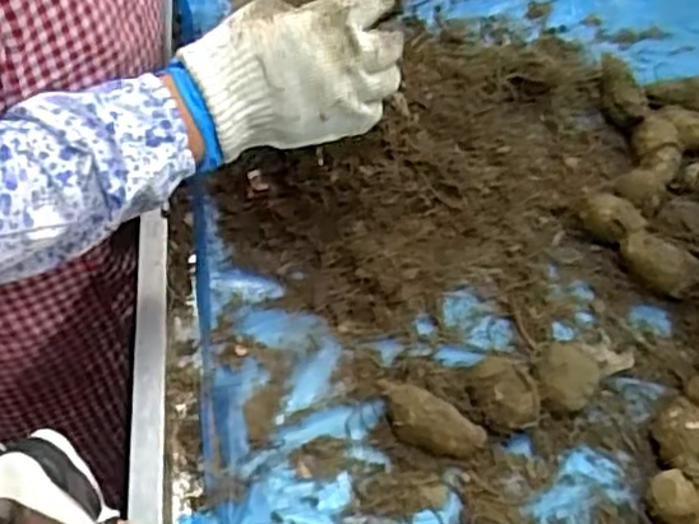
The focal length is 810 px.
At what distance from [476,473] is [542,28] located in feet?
1.452

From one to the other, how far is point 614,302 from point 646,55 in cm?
27.9

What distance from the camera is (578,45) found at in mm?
741

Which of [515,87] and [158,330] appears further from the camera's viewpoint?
[515,87]

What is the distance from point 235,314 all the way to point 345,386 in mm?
92

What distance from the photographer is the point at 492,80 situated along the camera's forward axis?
676 mm

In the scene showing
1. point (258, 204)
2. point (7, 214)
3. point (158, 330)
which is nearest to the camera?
point (7, 214)

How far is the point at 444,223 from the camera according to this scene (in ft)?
1.966

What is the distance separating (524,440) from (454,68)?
0.339 m

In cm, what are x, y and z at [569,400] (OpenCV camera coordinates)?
(13.6, 8.6, 50.6)

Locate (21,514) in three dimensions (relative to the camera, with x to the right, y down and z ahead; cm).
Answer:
(-12.1, 9.3, 29.7)

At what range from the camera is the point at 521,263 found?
590 millimetres

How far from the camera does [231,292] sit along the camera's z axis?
562 millimetres

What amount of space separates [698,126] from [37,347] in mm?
546

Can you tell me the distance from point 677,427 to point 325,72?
30.1cm

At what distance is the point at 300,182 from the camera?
588 mm

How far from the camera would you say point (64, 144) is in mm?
417

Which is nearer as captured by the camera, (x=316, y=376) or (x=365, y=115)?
(x=365, y=115)

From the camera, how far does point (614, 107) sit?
0.662 metres

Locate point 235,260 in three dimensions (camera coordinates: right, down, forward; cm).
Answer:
(-8.2, -0.1, 57.5)

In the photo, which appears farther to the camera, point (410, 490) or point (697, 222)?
point (697, 222)

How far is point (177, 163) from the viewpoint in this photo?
445mm

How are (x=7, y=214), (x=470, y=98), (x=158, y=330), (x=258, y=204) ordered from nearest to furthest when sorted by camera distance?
(x=7, y=214)
(x=158, y=330)
(x=258, y=204)
(x=470, y=98)
